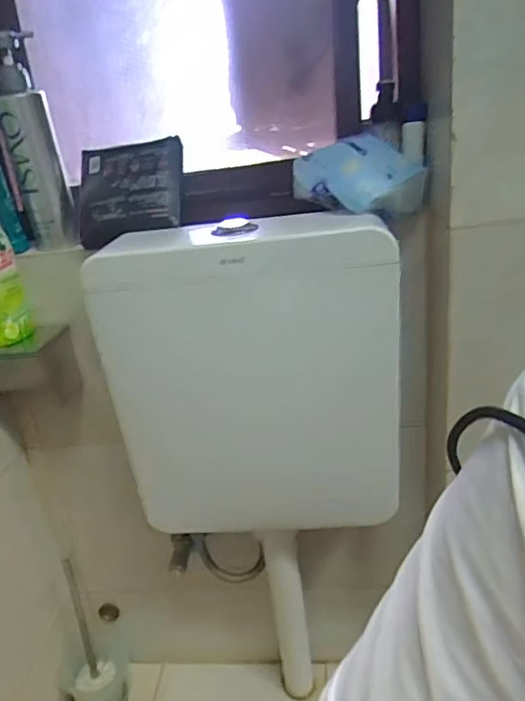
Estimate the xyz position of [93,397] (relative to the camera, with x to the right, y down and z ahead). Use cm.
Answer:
(-26.7, 7.4, 87.7)

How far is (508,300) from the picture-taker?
1.996 feet

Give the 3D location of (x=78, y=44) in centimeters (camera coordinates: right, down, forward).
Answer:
(-27.7, -45.9, 84.1)

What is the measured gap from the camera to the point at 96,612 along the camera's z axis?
3.234 feet

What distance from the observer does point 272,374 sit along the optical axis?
696mm

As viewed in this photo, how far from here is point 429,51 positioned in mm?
747

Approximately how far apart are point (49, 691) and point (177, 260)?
71.9 centimetres

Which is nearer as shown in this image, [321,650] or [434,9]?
[434,9]

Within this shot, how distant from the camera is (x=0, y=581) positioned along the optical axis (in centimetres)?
76.8

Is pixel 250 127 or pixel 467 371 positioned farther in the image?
pixel 250 127

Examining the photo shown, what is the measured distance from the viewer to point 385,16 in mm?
1759

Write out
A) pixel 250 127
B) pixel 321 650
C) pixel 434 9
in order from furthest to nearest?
pixel 250 127, pixel 321 650, pixel 434 9

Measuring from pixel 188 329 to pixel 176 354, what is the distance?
0.131 ft

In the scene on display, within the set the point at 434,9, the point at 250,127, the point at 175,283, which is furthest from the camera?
the point at 250,127

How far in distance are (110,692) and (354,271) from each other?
0.833 metres

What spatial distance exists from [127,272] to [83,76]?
0.484 meters

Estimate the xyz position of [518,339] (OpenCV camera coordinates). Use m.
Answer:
(0.281, -0.012, 0.616)

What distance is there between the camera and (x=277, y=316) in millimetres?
647

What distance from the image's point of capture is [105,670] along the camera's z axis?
3.098 feet

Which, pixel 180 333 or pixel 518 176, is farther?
pixel 180 333

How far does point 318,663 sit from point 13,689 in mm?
514

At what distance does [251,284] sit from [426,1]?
0.412 metres

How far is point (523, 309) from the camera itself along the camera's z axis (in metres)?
0.608
